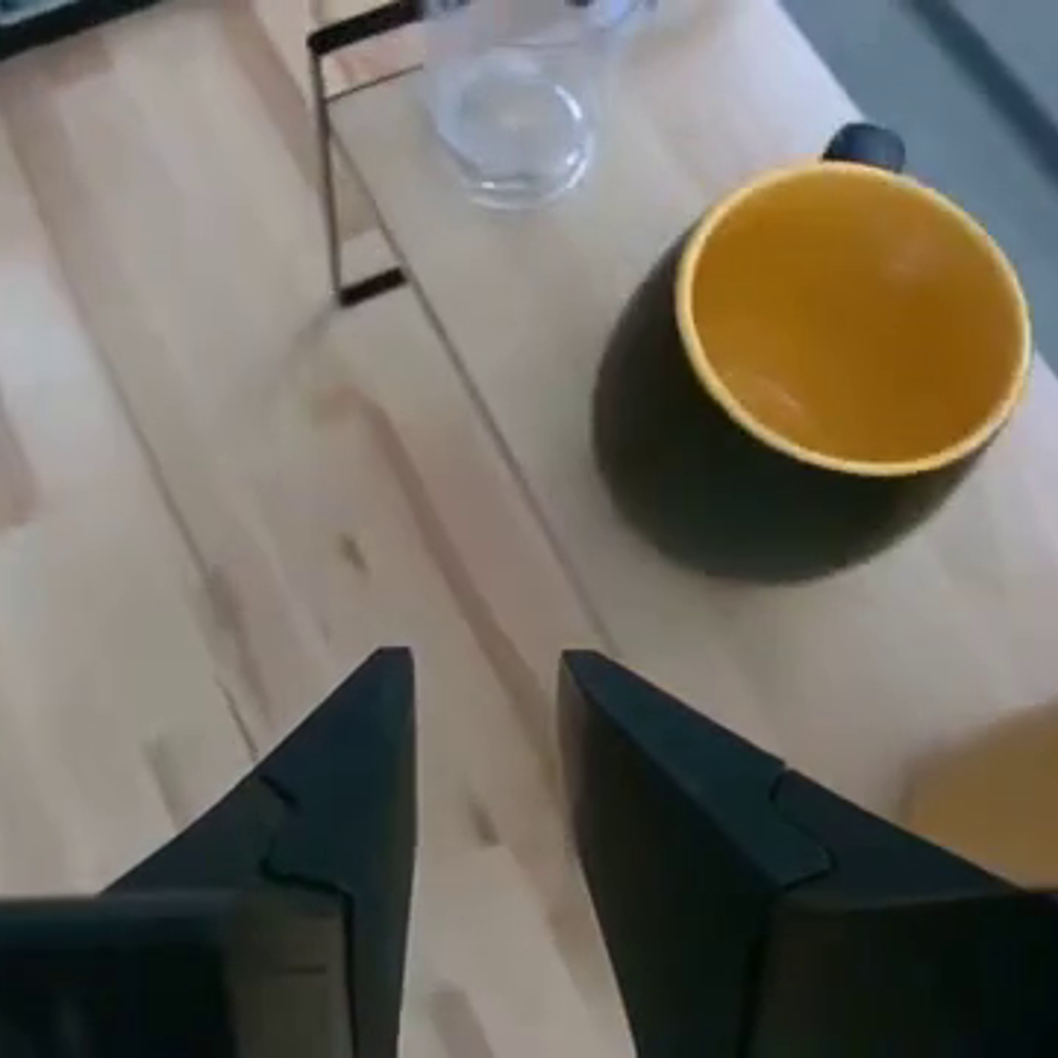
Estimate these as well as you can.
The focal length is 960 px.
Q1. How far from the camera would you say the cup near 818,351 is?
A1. 28.6 cm.

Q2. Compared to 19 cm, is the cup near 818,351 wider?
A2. No.

